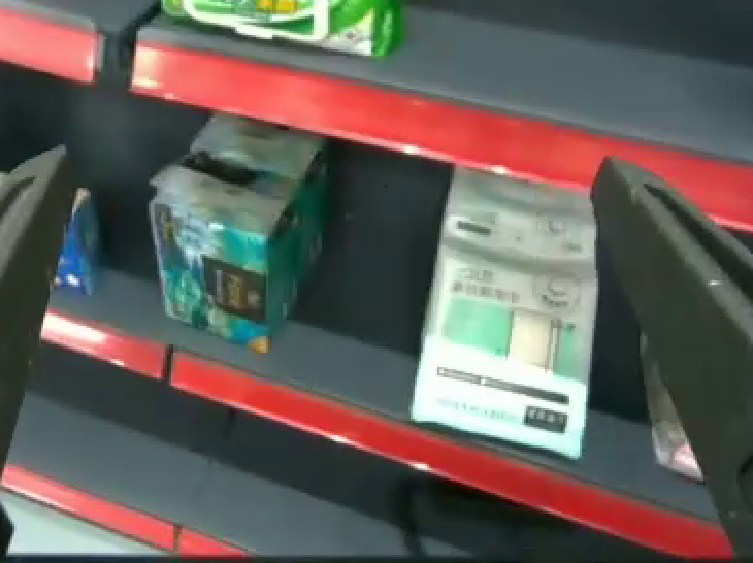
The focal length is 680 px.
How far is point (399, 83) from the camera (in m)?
0.477
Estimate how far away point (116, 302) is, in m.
0.805
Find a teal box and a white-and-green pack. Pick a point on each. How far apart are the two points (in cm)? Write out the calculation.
Teal box: at (240, 196), depth ≈ 67.0 cm
White-and-green pack: at (510, 306), depth ≈ 72.9 cm
Offset in the image plane ≈ 30.9 cm
Depth offset = 72.9 - 67.0 = 5.9 cm
Distance = √(offset in the image plane² + depth offset²) = √(30.9² + 5.9²) = 31.5 cm
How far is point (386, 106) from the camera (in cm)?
47.6
